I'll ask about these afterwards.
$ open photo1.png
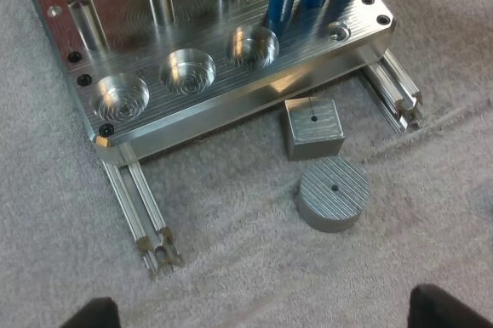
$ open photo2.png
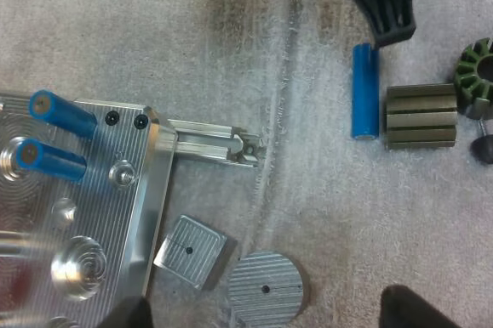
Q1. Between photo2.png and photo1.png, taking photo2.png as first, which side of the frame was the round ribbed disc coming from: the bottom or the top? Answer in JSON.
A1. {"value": "the bottom"}

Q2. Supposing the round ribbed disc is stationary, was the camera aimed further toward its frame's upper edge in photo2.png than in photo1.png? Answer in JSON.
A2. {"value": "yes"}

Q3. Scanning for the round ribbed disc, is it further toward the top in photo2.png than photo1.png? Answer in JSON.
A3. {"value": "no"}

